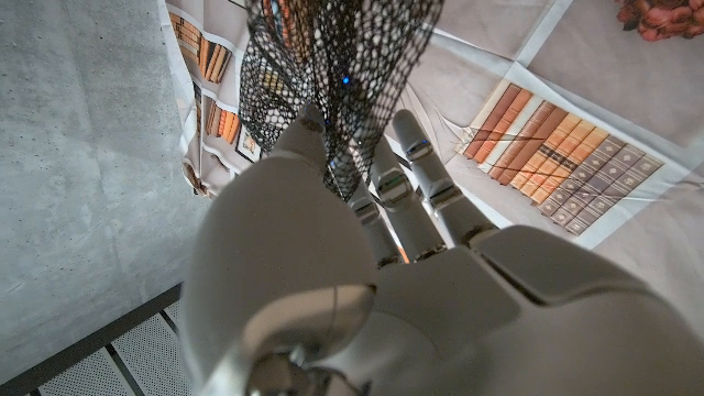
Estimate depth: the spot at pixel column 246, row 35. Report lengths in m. I'd say 0.552 m.
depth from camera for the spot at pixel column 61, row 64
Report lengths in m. The spot at pixel column 61, row 64 sits about 0.586 m away.
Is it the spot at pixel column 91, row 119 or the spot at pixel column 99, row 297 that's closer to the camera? The spot at pixel column 91, row 119 is in front.
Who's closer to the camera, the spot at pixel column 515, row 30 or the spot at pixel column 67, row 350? The spot at pixel column 515, row 30 is nearer the lens.
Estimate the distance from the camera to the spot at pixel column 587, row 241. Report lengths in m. I'd estimate 0.313 m.
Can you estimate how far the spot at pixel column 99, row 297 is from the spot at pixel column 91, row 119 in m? My estimate is 0.677 m.
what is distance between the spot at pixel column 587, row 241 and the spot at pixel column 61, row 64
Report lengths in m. About 1.086 m.
